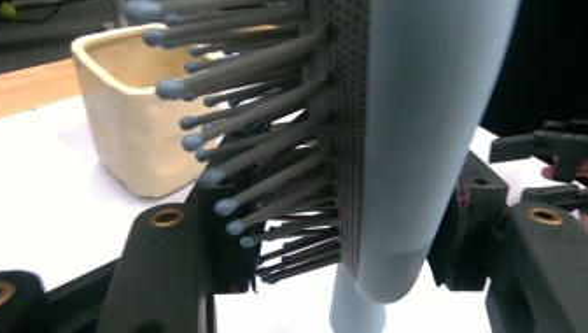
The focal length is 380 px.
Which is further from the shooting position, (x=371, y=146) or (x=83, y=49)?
(x=83, y=49)

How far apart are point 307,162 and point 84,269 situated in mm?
251

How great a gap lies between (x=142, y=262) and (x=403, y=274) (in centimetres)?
5.6

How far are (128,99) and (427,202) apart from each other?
225mm

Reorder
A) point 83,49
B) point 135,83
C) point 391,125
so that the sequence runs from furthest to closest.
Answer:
point 135,83, point 83,49, point 391,125

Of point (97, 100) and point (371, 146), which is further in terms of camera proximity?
point (97, 100)

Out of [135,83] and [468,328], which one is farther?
[135,83]

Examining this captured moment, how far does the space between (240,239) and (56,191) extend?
0.285 meters

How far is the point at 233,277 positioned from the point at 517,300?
62mm

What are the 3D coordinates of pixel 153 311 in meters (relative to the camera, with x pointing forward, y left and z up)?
(0.057, 0.021, -0.022)

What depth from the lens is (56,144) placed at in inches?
13.66

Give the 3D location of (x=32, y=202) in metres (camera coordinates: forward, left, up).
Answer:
(0.300, 0.199, -0.028)

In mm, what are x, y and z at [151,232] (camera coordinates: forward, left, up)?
(76, 28, -13)

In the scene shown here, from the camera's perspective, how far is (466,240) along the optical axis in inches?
3.34

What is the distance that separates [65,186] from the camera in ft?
1.037

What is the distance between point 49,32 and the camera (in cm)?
170.5

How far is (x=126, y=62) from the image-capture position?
309mm

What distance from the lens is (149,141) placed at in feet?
0.890

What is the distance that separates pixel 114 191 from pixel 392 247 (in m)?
0.295

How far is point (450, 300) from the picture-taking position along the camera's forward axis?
0.301 m

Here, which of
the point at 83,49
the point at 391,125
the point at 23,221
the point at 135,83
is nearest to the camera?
the point at 391,125

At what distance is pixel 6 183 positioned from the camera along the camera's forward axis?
30.9 centimetres

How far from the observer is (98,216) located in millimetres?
301
